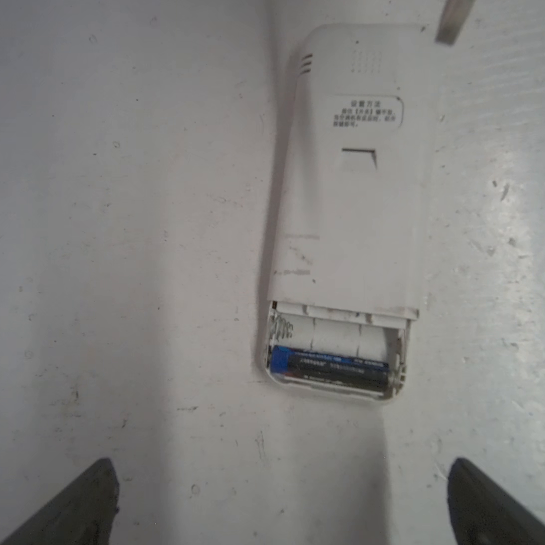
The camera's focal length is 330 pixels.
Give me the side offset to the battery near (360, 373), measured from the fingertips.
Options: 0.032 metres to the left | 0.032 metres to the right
0.032 metres to the right
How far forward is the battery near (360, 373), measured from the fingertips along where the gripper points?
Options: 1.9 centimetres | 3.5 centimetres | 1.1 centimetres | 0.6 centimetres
3.5 centimetres
